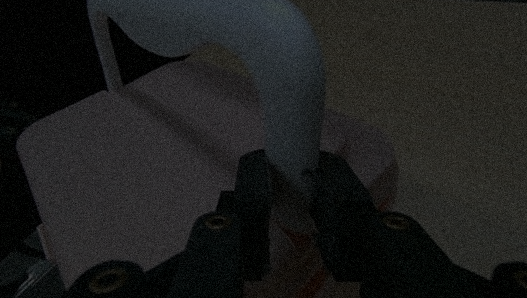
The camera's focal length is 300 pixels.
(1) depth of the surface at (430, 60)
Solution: Approximately 0.380 metres
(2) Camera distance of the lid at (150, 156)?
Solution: Approximately 0.175 metres
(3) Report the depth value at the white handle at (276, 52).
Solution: Approximately 0.079 metres
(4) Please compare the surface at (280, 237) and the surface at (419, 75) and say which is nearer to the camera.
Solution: The surface at (280, 237)
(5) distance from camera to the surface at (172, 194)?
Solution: Approximately 0.148 metres
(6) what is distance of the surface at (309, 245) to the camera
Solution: Approximately 0.112 metres
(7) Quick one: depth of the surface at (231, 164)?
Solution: Approximately 0.160 metres
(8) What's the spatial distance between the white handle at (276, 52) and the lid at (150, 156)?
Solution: Approximately 0.122 metres
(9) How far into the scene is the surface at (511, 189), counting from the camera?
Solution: Approximately 0.255 metres
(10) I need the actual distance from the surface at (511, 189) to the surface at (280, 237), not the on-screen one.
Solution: Approximately 0.249 metres
